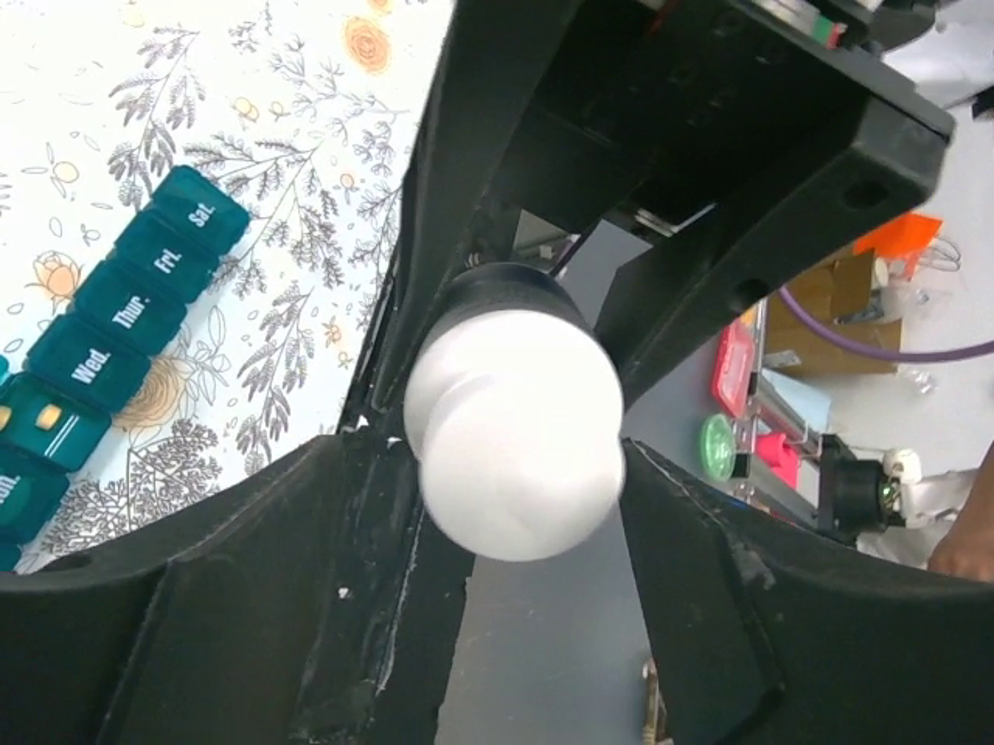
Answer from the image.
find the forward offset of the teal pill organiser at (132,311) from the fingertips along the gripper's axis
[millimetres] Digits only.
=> 104
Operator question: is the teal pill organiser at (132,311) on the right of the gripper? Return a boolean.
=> false
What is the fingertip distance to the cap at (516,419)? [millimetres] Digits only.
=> 39
